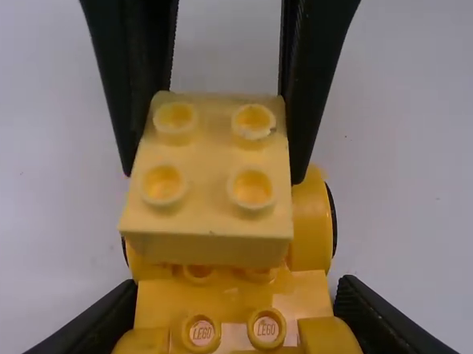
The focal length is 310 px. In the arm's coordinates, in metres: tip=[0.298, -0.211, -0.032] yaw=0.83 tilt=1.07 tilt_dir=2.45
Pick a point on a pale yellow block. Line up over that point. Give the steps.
Pale yellow block: at (207, 187)
Spot straight below the gripper: (239, 295)
Gap right in the image ≈ -0.002 m
Gap up in the image ≈ 0.009 m
Image right, in the arm's axes = (cos(yaw), sin(yaw)) = (cos(0.83), sin(0.83)) = (0.675, 0.738)
Image up, in the arm's axes = (-sin(yaw), cos(yaw)) = (-0.738, 0.675)
Move = gap right * image right + gap up * image up = -0.002 * (0.675, 0.738) + 0.009 * (-0.738, 0.675) = (-0.008, 0.005) m
Target = tip + move = (0.298, -0.211) + (-0.008, 0.005) = (0.290, -0.206) m
Length of the move = sqrt((-0.008)^2 + 0.005^2) = 0.009 m
Lined up already (within 0.02 m)? 0.009 < 0.02, so yes
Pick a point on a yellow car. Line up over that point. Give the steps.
Yellow car: at (311, 226)
Spot straight below the gripper: (239, 295)
Gap right in the image ≈ 0.021 m
Gap up in the image ≈ 0.011 m
Image right, in the arm's axes = (cos(yaw), sin(yaw)) = (cos(0.83), sin(0.83)) = (0.675, 0.738)
Image up, in the arm's axes = (-sin(yaw), cos(yaw)) = (-0.738, 0.675)
Move = gap right * image right + gap up * image up = 0.021 * (0.675, 0.738) + 0.011 * (-0.738, 0.675) = (0.006, 0.023) m
Target = tip + move = (0.298, -0.211) + (0.006, 0.023) = (0.304, -0.188) m
Length of the move = sqrt(0.006^2 + 0.023^2) = 0.024 m
Lined up already (within 0.02 m)? 0.024 >= 0.02, so no
